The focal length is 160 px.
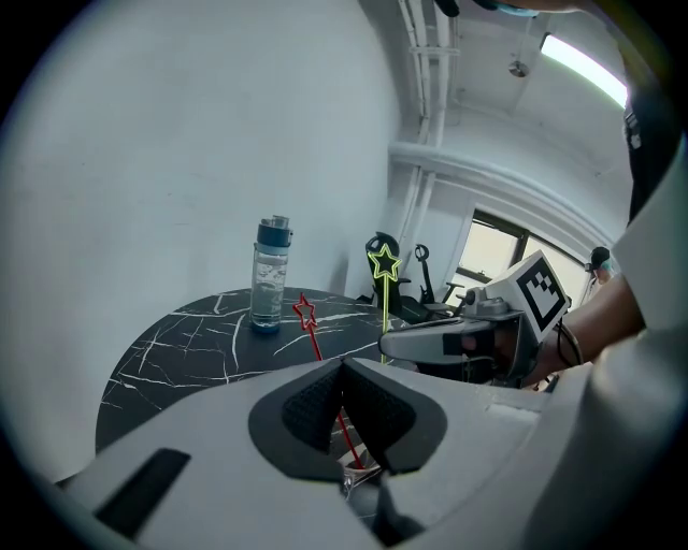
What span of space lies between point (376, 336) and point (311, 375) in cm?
41.2

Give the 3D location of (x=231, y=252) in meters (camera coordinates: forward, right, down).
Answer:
(0.529, -0.412, -0.088)

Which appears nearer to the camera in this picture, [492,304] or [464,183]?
[492,304]

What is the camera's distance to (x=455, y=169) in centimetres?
137.9

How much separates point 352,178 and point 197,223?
3.433 feet

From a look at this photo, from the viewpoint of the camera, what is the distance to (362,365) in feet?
0.312

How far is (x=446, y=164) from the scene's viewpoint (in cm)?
138.1

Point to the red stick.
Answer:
[304,313]

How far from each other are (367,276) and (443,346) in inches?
85.85

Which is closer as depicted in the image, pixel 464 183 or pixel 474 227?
pixel 464 183

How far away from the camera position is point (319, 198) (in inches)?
34.60

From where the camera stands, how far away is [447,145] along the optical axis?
141.1 centimetres

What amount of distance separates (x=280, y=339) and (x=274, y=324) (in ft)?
0.123

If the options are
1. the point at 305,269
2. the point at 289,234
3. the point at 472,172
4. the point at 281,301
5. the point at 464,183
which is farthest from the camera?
the point at 464,183

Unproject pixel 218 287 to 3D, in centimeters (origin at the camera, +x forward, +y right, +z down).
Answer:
(51.9, -46.4, 4.0)

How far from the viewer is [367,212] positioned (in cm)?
154.2

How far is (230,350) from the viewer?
26.9 cm

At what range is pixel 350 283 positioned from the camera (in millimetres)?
1847
